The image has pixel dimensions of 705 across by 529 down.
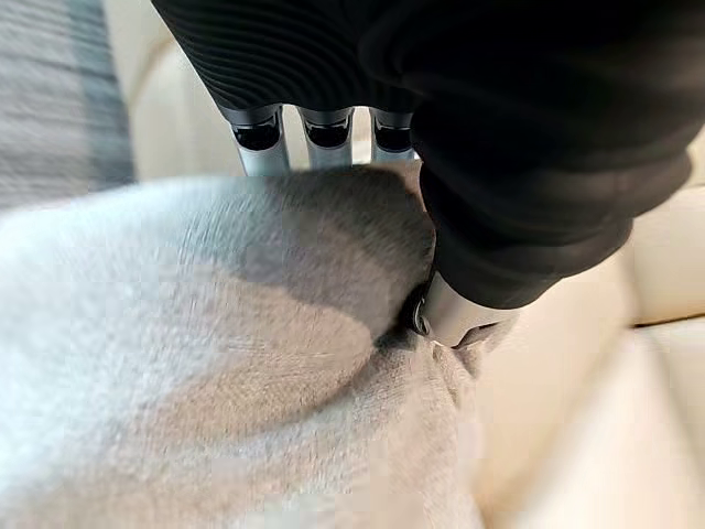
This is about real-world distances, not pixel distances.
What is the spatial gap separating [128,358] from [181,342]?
1.2 centimetres

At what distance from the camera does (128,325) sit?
7.7 cm

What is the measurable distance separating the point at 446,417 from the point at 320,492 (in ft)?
0.13

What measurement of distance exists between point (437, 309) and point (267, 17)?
6.8 cm

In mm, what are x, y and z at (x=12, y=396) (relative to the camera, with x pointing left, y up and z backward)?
(73, -24, -71)

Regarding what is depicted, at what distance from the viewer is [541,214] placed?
0.166ft

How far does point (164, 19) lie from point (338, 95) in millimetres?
37

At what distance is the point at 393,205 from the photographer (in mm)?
84

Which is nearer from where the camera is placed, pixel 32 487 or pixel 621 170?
pixel 621 170

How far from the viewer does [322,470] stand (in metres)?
0.08

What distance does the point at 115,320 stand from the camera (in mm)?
77

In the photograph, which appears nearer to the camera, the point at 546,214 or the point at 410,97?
the point at 546,214

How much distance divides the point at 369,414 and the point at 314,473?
0.02 meters

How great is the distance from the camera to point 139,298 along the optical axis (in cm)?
7.8

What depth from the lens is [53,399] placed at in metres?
0.07

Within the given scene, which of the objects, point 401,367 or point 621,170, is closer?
point 621,170

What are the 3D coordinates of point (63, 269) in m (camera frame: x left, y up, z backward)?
(0.066, 0.003, -0.077)

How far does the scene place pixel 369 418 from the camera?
81mm

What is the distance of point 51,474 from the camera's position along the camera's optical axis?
68 millimetres

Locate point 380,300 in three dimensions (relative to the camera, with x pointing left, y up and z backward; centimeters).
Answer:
(-0.5, -0.4, -8.2)

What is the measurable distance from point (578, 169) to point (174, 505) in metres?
0.10
